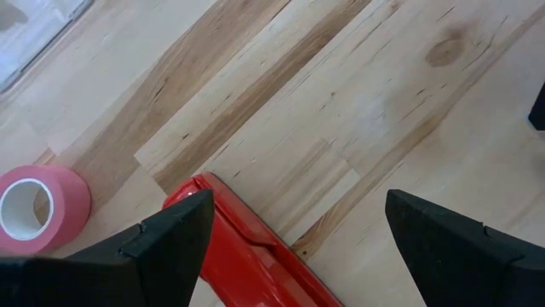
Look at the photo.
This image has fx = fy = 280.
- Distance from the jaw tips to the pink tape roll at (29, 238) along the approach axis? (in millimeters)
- About 61 millimeters.
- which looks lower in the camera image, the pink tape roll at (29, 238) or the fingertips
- The pink tape roll at (29, 238) is lower in the camera image.
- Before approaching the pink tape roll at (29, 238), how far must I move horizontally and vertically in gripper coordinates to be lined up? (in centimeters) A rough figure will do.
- It's 18 centimeters to the left and 6 centimeters down in the gripper's frame.
